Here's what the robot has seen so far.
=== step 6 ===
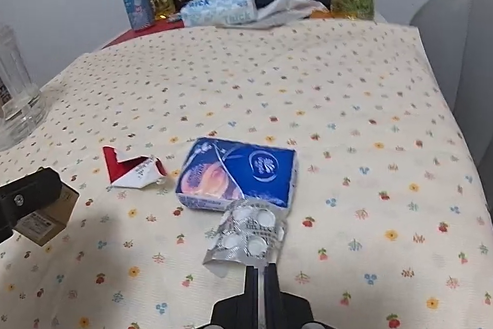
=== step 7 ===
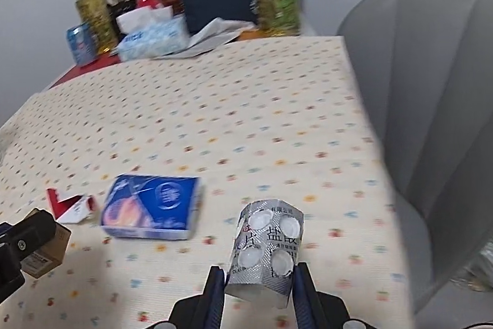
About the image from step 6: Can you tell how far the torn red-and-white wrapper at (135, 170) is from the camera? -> The camera is 0.231 meters from the torn red-and-white wrapper at (135, 170).
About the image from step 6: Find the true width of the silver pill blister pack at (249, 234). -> It measures about 0.039 meters.
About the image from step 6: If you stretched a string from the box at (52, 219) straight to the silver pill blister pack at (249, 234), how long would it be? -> Somewhere around 0.113 meters.
